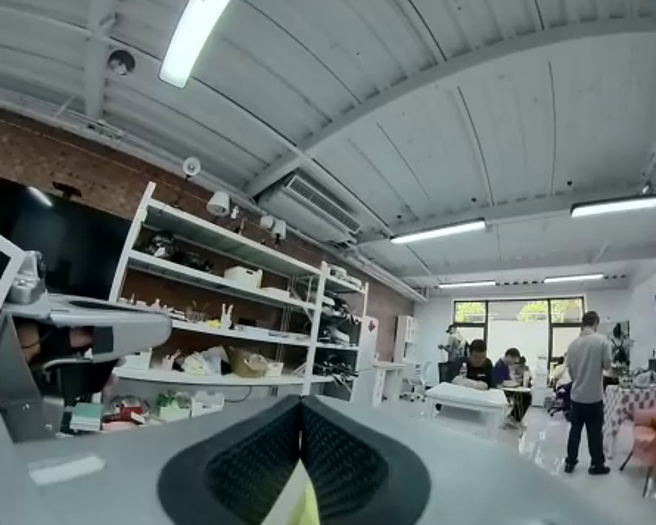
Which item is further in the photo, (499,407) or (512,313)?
(512,313)

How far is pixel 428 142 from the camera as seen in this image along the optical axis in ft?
6.01

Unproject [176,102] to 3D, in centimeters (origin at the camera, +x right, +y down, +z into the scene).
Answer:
(-130.1, -147.5, 153.2)

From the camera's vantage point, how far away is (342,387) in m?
2.82

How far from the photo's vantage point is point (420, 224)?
2969 mm

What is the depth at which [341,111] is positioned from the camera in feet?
5.46

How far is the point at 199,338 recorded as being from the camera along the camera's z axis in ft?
6.32

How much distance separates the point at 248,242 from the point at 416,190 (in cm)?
191.2

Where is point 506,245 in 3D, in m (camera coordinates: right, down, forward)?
(2.840, -0.327, 3.116)

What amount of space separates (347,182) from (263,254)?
4.123 feet

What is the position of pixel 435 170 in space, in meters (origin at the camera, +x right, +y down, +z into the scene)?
(1.091, -0.942, 2.126)

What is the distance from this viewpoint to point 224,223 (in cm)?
233.3

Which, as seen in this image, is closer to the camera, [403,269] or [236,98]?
[236,98]

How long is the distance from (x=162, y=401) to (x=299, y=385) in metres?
1.82

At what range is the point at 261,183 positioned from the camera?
2.36 meters

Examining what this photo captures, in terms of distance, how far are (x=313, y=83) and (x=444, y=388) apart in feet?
8.48

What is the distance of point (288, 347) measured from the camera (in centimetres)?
267.0

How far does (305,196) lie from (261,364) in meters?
1.76

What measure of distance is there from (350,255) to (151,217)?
274.3 centimetres

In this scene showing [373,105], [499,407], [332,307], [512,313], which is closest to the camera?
[499,407]

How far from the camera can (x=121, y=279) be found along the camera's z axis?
1.11m

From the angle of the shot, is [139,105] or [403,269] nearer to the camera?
[139,105]

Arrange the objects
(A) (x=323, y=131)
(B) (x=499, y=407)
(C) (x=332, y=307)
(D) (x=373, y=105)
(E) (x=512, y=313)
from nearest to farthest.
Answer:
(B) (x=499, y=407), (D) (x=373, y=105), (A) (x=323, y=131), (C) (x=332, y=307), (E) (x=512, y=313)
